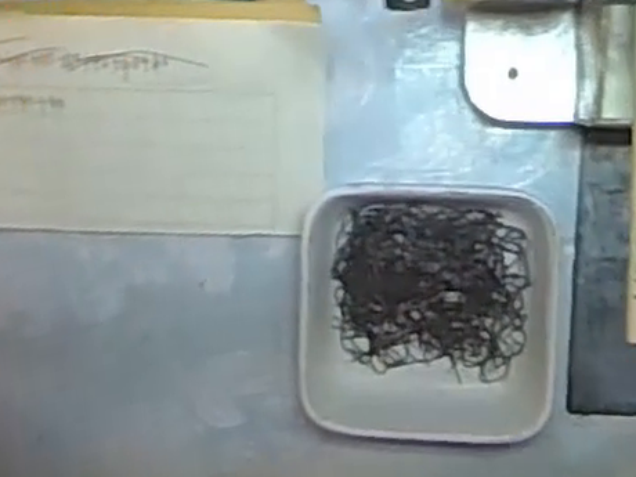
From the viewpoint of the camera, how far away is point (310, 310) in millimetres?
321

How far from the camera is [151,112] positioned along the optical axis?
33.9 cm

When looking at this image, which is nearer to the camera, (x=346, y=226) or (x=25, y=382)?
(x=346, y=226)

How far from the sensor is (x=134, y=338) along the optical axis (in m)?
0.357

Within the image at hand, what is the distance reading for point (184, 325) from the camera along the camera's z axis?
0.354m

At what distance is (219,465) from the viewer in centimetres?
36.1

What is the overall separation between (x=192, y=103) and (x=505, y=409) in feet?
0.479

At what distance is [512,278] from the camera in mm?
328

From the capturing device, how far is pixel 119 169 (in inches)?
13.58

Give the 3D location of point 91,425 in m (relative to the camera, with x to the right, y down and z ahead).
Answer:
(-0.082, 0.068, 0.365)

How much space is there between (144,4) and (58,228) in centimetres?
8.2

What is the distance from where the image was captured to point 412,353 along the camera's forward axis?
336 millimetres

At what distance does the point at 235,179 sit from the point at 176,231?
0.029 metres

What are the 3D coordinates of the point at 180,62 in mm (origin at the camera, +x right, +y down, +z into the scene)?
(-45, -58, 334)

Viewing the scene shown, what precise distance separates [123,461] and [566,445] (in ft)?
0.520

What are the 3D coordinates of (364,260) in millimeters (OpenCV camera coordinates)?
(15, 7, 333)

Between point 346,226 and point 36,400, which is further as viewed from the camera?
point 36,400

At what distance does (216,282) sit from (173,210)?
29mm

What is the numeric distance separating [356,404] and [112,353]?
90mm

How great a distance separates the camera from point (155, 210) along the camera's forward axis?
34.6 centimetres

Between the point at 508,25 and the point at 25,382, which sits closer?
the point at 508,25
